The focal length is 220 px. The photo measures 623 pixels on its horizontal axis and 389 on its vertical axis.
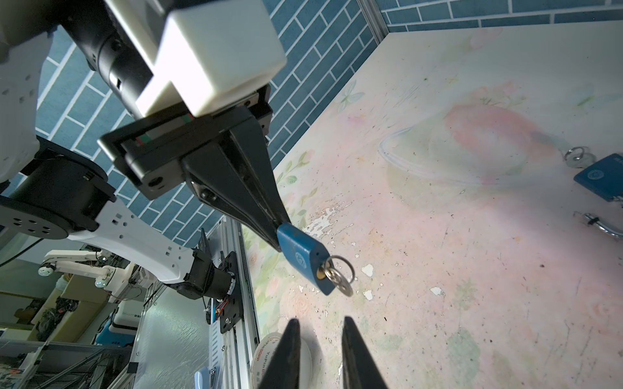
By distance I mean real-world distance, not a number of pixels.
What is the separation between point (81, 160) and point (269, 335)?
1.172 feet

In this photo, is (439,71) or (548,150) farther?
(439,71)

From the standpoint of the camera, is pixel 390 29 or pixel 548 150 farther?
pixel 390 29

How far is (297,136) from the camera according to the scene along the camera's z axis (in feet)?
2.511

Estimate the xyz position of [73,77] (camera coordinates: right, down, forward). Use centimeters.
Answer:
(-54.8, -26.7, 49.5)

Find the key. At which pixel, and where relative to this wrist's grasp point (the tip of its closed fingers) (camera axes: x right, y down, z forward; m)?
(328, 273), offset (0.007, -0.017, 0.017)

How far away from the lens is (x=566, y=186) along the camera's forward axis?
246 millimetres

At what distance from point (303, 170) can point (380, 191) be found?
261 mm

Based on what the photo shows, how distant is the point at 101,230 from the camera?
0.303 meters

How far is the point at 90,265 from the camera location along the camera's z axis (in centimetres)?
112.2

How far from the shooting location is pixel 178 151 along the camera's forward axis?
102 millimetres

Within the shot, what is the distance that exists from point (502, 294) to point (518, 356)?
0.177ft

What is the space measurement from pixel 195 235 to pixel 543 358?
0.893 m

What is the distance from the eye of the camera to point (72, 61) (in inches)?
18.98

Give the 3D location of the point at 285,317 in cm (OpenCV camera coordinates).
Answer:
(-6.0, 20.1, 41.6)

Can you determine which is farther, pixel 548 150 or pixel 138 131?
pixel 548 150

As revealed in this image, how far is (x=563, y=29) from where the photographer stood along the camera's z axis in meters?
0.329

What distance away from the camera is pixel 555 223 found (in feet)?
0.782

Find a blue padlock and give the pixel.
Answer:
(303, 258)
